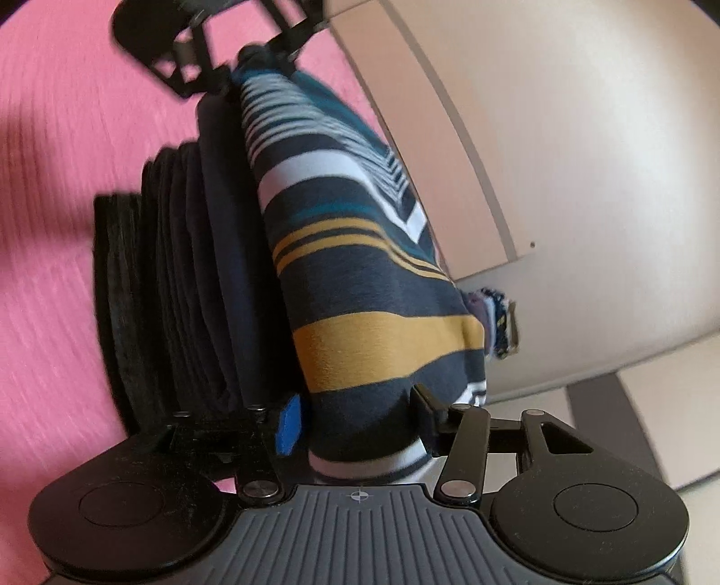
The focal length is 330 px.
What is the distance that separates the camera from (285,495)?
0.06m

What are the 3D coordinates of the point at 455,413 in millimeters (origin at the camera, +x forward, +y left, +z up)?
(93, -31, -31)

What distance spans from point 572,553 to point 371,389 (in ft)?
0.28

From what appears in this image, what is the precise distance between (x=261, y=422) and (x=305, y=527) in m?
0.04

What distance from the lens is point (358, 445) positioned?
0.358 ft

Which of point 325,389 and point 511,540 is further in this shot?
point 325,389

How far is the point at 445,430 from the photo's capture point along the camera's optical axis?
8.8cm

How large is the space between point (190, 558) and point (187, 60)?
0.25m

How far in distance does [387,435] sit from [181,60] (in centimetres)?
24.8

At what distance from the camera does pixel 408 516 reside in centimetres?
5.0

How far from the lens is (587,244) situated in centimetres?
121.6

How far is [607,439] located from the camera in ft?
3.63

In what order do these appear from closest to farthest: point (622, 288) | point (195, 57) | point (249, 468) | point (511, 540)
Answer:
point (511, 540) → point (249, 468) → point (195, 57) → point (622, 288)

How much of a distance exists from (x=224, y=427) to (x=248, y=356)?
56 millimetres

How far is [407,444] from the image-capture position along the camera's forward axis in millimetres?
112

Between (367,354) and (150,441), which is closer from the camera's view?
(150,441)

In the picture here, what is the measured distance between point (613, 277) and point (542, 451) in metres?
1.63

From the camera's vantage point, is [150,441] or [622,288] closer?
[150,441]

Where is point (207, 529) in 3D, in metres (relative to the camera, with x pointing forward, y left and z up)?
(0.043, 0.024, -0.036)

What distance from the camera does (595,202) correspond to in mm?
1146

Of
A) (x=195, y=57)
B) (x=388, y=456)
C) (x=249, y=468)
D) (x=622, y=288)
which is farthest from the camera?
(x=622, y=288)

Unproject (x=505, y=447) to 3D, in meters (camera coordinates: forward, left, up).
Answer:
(0.081, -0.043, -0.038)

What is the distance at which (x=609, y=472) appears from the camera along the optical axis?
49 mm
